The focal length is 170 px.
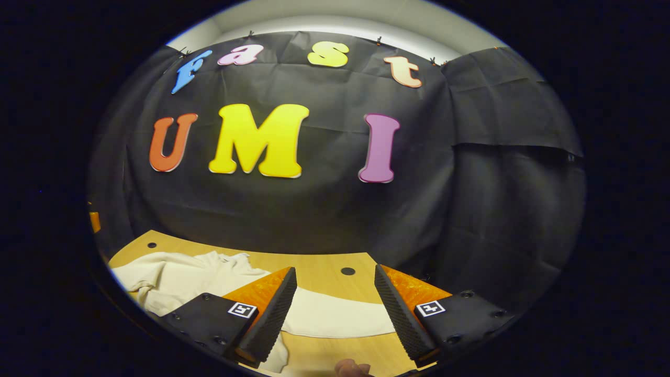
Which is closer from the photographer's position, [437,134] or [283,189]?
[283,189]

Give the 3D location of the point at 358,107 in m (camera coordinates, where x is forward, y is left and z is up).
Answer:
(0.653, -0.098, 0.431)

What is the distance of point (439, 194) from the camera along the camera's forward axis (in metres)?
0.718

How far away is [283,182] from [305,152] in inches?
5.94

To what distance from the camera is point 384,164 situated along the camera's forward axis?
0.685 meters

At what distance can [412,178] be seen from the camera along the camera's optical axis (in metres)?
0.726

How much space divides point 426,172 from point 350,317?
2.462 feet

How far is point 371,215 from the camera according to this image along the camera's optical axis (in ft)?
2.304

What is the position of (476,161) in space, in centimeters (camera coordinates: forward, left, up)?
(58.9, -67.6, 17.1)

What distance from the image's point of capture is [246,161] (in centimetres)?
55.2

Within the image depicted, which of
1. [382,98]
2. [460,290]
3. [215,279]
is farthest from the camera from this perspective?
[382,98]

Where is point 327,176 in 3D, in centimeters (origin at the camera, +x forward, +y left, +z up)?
(62.9, 3.3, 7.1)

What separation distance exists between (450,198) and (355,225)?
51.2 centimetres

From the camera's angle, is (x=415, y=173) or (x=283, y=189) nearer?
(x=283, y=189)

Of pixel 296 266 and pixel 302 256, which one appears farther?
pixel 302 256

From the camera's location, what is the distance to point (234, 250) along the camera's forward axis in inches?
22.44

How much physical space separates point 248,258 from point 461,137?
1.200 metres

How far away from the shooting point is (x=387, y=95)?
2.235 ft

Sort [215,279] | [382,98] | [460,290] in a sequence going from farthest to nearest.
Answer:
1. [382,98]
2. [460,290]
3. [215,279]

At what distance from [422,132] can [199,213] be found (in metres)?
1.118

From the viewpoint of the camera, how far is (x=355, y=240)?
2.313 ft

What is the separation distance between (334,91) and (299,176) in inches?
18.26

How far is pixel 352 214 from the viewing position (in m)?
0.680
